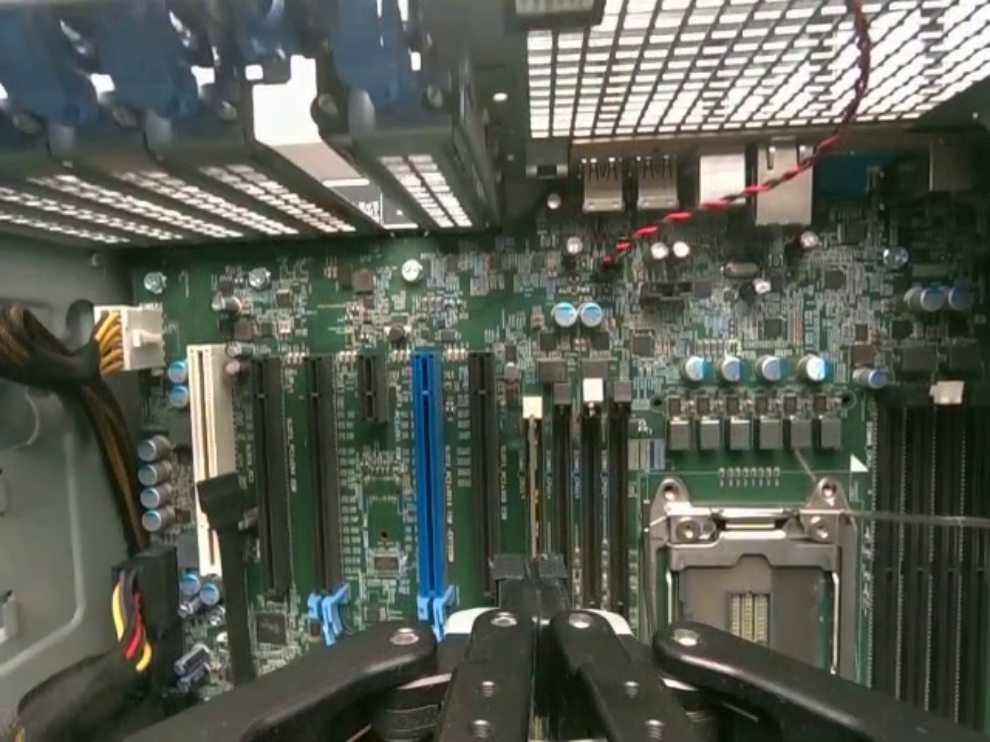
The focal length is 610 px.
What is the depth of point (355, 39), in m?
0.10
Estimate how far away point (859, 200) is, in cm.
21.0
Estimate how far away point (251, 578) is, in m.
0.24
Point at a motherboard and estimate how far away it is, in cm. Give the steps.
Location: (427, 405)
Endpoints: (145, 451), (969, 454)
Size in the image = sqrt((969 - 145)^2 + (454 - 451)^2) = 824 px
True size ≈ 29.8 cm
Distance from the camera = focal length * true size / size in the image = 610 * 29.8 / 824 = 22.1 cm
